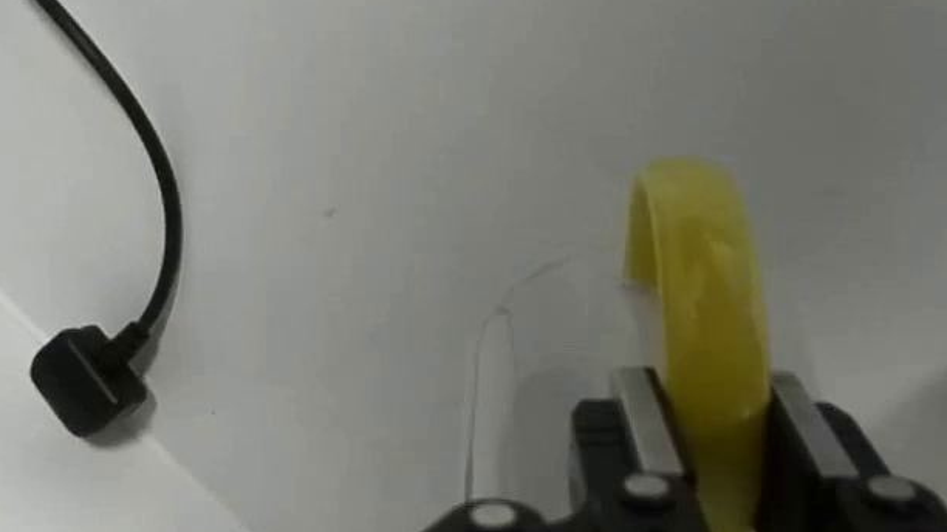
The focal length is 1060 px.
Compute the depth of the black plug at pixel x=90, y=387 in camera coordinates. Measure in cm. around 50.7 cm
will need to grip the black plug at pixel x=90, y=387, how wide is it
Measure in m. around 0.058 m
